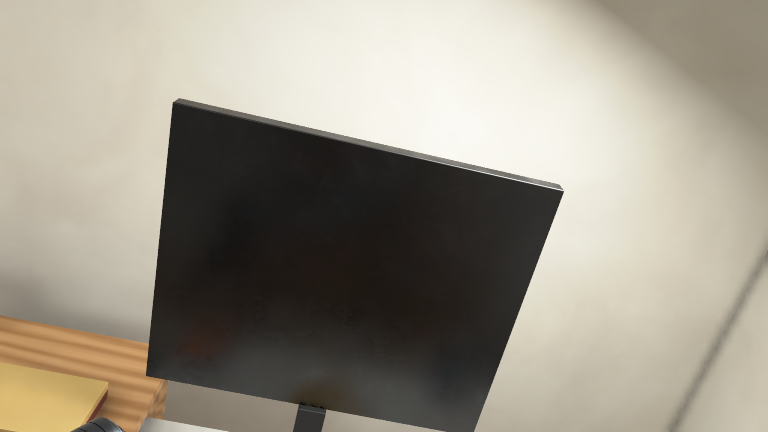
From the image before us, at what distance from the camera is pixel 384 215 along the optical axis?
946 mm

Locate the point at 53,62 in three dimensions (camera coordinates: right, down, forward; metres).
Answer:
(-0.801, -0.372, 1.468)

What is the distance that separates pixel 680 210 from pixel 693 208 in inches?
1.34

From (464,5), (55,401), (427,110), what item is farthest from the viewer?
(427,110)

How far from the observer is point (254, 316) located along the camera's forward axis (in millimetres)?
1018

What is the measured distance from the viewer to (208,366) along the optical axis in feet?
3.473

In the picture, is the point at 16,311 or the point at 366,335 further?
the point at 16,311

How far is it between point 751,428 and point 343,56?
1423 mm

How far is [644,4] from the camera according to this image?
141.5 cm

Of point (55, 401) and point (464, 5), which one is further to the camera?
point (464, 5)

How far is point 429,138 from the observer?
60.69 inches

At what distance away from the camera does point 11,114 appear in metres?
1.518

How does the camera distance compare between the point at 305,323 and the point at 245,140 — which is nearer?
the point at 245,140

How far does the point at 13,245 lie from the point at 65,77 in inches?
20.23

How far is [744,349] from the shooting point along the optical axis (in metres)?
1.672

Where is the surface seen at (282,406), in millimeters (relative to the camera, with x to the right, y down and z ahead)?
(-314, 590, 1877)

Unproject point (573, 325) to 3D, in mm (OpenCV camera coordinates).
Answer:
(551, 318, 1760)

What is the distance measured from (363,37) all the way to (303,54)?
5.92 inches

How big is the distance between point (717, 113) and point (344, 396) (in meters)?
1.158

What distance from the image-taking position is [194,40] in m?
1.448

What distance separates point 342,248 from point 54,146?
0.998m

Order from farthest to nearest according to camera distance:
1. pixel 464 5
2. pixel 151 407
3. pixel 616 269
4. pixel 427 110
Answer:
1. pixel 616 269
2. pixel 427 110
3. pixel 464 5
4. pixel 151 407

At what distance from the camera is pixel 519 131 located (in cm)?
153.4
